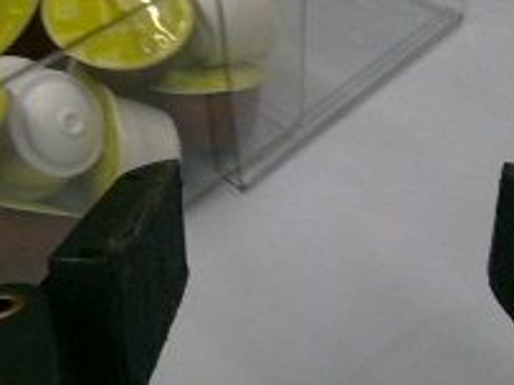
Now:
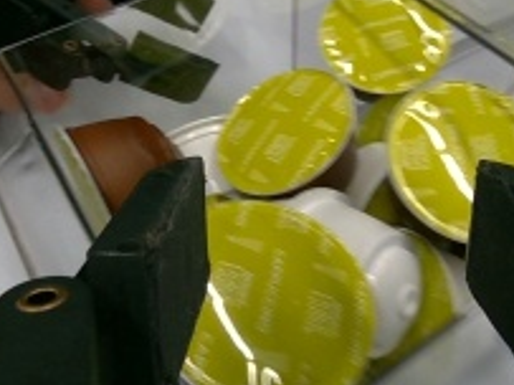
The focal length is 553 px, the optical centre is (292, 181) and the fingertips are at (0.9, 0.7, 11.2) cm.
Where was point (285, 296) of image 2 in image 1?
out of view
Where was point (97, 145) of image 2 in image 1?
out of view
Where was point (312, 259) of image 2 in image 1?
out of view
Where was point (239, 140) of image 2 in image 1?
out of view
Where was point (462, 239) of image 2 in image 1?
[110, 67]
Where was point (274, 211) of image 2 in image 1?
out of view
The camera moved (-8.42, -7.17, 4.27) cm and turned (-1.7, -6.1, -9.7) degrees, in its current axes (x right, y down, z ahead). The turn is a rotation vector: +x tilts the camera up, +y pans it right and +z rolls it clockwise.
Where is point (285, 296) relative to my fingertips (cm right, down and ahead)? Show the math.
In image 1: out of view, so can't triangulate
Estimated depth ~ 12.8 cm
Right of the camera = (x - centre x) * depth / focal length = (285 - 292) * 12.8 / 553 = -0.2 cm
Down from the camera = (y - centre y) * depth / focal length = (296 - 181) * 12.8 / 553 = 2.7 cm
Offset = (right, down, depth) - fingertips = (-0.2, 2.7, 12.8) - (0.9, 0.7, 11.2) = (-1.1, 2.0, 1.6) cm
Would the fingertips close on that exact spot? no
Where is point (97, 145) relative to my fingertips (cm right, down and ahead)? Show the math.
In image 1: out of view, so can't triangulate
Estimated depth ~ 17.3 cm
Right of the camera = (x - centre x) * depth / focal length = (97 - 292) * 17.3 / 553 = -6.1 cm
Down from the camera = (y - centre y) * depth / focal length = (145 - 181) * 17.3 / 553 = -1.1 cm
Offset = (right, down, depth) - fingertips = (-6.1, -1.1, 17.3) - (0.9, 0.7, 11.2) = (-7.0, -1.8, 6.1) cm
Would the fingertips close on that exact spot? no
